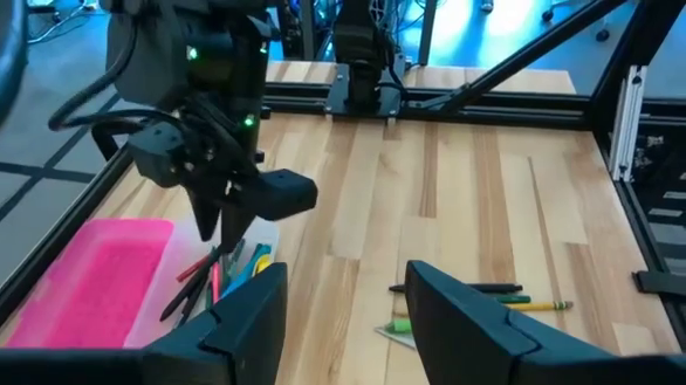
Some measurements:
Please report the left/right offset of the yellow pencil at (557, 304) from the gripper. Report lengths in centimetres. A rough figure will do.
25cm to the right
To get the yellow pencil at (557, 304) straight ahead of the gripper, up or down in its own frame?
down
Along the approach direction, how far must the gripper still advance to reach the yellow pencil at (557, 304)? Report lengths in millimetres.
250mm
